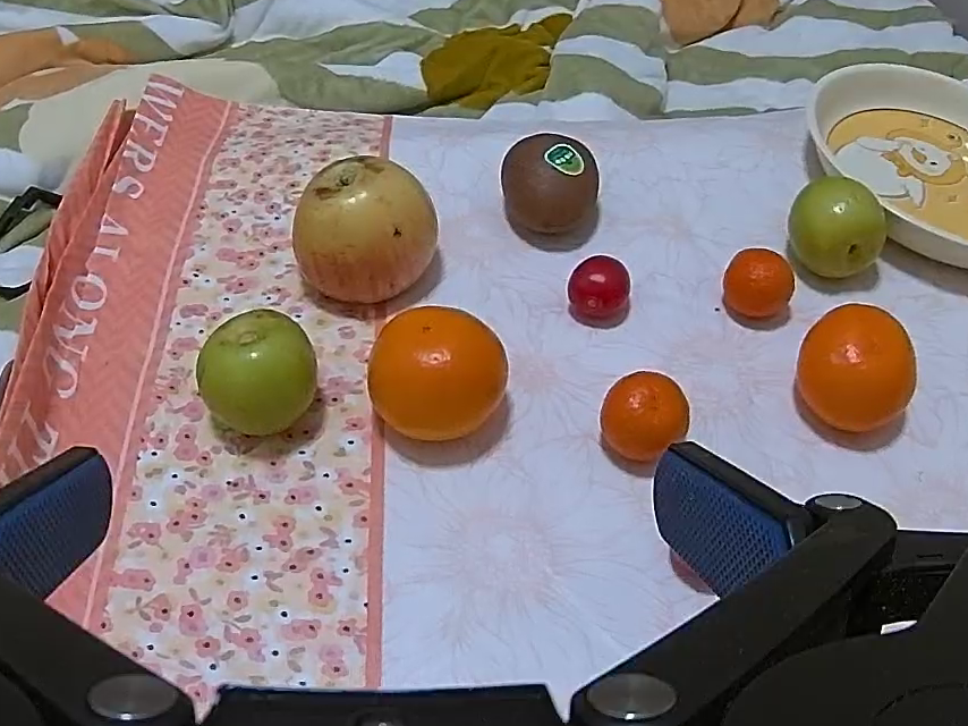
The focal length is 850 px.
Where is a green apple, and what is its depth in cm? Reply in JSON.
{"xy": [259, 369], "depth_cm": 34.2}
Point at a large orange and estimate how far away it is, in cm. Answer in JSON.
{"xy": [435, 363], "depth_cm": 33.6}
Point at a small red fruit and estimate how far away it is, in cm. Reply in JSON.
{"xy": [599, 286], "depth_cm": 39.2}
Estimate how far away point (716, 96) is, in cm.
90.2
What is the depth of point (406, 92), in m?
0.90
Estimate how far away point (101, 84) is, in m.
0.88
